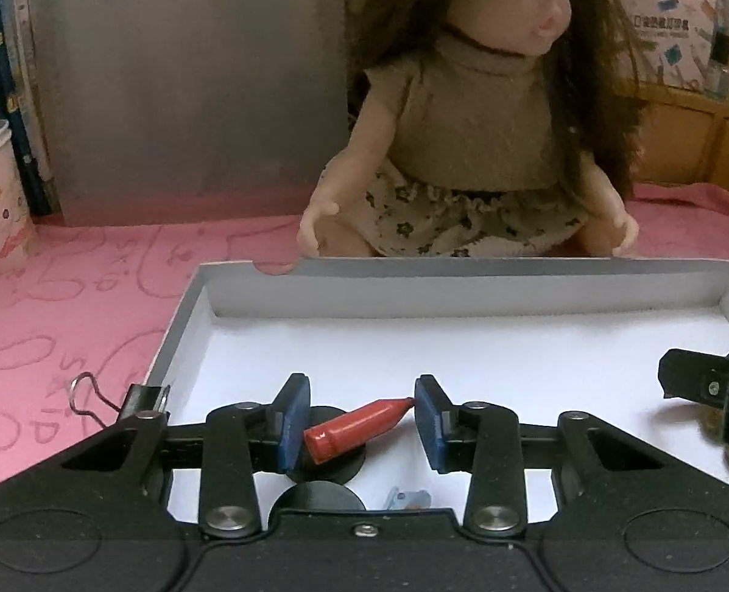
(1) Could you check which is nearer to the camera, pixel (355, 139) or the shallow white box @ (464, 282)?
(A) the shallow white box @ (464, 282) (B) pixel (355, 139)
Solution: A
